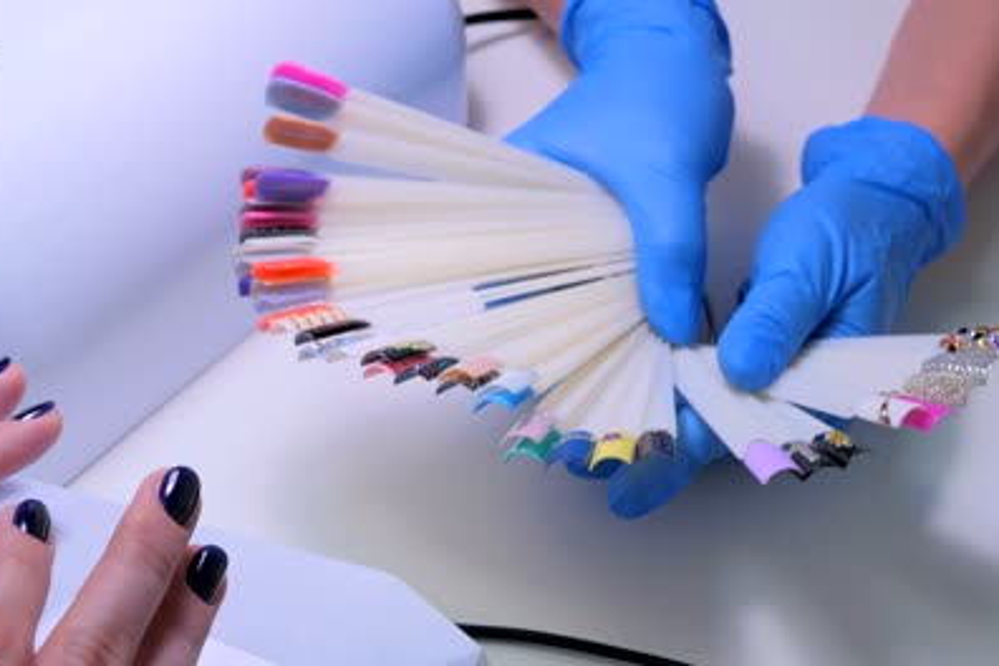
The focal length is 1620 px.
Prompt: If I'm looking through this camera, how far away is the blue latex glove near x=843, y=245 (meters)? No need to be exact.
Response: It's 0.63 m away.

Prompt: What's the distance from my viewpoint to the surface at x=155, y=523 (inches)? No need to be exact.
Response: It's about 19 in away.

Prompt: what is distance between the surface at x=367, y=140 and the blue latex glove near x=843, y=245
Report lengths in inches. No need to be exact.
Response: Straight line: 7 in.

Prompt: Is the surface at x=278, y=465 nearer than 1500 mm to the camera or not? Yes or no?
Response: yes

